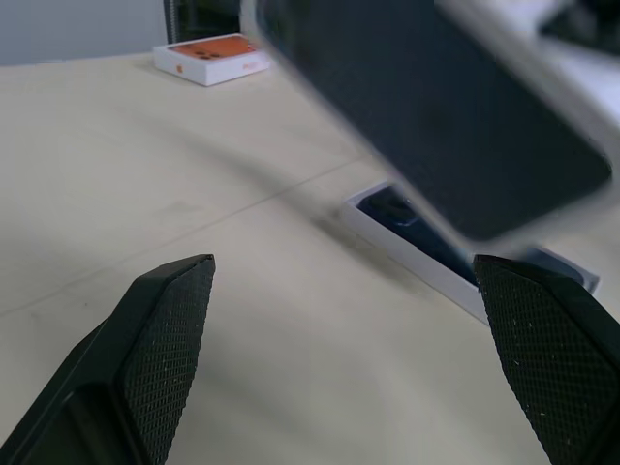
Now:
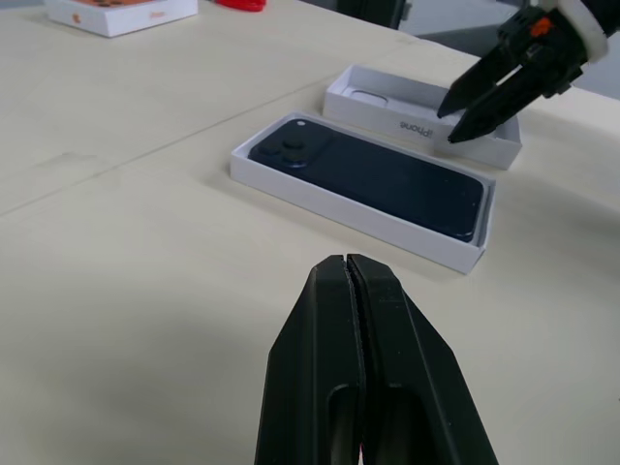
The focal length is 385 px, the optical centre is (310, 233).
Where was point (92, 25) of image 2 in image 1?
[193, 75]
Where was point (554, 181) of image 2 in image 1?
out of view
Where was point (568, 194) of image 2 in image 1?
out of view
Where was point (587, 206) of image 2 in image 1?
out of view
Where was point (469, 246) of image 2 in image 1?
moved
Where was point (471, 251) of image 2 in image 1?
moved
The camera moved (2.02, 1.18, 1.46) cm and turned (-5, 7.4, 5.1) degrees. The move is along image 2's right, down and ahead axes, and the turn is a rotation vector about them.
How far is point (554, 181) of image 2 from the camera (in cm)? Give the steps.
Match in image 1: out of view, so can't triangulate
Depth by eye ≈ 34.5 cm
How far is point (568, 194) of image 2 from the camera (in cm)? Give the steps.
Match in image 1: out of view, so can't triangulate
Depth by eye ≈ 33.1 cm
